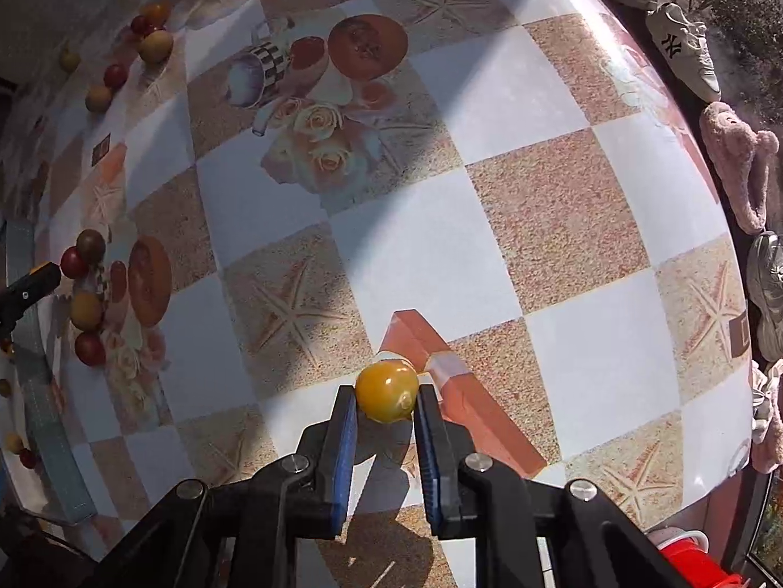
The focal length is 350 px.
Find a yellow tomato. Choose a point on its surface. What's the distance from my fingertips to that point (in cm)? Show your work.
Where the fingertips would meet: pixel (386, 405), depth ≈ 12.9 cm
Yellow tomato: pixel (387, 391), depth ≈ 10.5 cm
Forward = object depth - fingertip depth = 10.5 - 12.9 = -2.4 cm
Right of the fingertips ≈ 0.0 cm
Down from the fingertips ≈ -1.1 cm
Straight-line distance = √(forward² + right² + down²) = √((-2.4)² + 0.0² + (-1.1)²) = 2.6 cm
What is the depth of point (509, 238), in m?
0.13
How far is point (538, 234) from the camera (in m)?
0.13
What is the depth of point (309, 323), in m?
0.15
